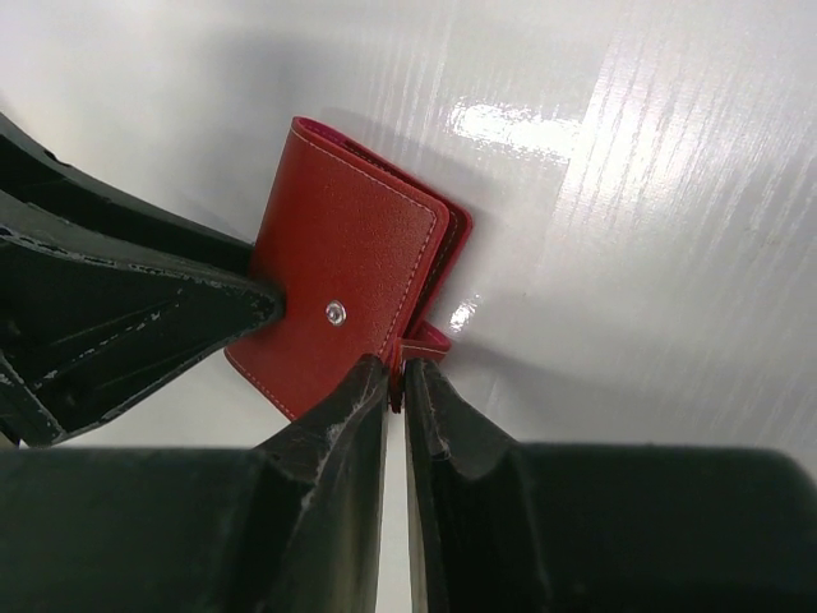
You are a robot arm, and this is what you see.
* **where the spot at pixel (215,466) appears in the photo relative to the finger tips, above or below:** Below
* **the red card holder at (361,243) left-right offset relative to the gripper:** Left by 1.2 cm
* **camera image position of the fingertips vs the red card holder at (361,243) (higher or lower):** Lower
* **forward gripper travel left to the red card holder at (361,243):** 4.0 cm
